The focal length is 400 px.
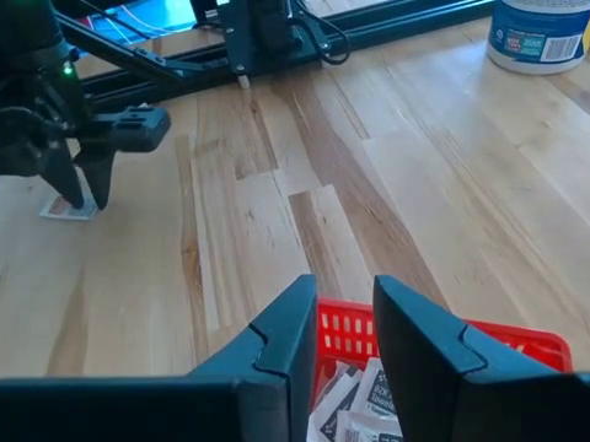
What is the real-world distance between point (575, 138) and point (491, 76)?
12.5 cm

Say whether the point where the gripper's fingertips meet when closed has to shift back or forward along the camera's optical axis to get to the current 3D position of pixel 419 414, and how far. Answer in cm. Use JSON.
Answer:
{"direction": "back", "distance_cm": 3.6}

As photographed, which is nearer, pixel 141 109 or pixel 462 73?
pixel 141 109

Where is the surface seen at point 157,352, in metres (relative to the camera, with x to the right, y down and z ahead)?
(-0.102, 0.098, 0.300)

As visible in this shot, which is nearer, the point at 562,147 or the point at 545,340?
the point at 545,340

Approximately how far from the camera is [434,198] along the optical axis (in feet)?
1.144

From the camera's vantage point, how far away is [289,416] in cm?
6.1

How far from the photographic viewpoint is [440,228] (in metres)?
0.327

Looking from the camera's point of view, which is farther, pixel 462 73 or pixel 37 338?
pixel 462 73

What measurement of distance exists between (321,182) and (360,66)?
20.5 centimetres

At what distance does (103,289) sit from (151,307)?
53mm

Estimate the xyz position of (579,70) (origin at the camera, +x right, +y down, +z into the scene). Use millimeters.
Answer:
(319, -169, 427)

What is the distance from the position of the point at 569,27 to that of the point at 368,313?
0.376 meters

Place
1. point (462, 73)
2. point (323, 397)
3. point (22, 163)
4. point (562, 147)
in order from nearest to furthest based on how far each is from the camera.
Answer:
point (323, 397) → point (22, 163) → point (562, 147) → point (462, 73)

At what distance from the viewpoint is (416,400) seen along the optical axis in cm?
7.4

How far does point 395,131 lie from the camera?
41.2 cm

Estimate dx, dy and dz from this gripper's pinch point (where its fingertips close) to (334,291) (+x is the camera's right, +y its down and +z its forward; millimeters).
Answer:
(16, 36, 199)

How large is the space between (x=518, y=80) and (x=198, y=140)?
0.367 m

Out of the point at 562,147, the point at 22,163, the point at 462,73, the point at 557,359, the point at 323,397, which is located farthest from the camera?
the point at 462,73

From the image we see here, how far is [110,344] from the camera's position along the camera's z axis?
311 mm

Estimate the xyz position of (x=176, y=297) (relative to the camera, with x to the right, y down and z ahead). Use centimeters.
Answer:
(-9.6, 6.2, 32.8)

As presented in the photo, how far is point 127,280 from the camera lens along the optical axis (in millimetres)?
347

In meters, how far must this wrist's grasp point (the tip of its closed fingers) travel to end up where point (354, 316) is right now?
0.136

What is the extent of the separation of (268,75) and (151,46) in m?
0.225

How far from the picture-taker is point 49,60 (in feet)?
1.011

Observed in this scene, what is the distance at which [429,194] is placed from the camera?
352mm

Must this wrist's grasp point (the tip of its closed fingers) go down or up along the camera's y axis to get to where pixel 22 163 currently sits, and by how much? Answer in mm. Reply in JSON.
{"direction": "up", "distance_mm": 59}
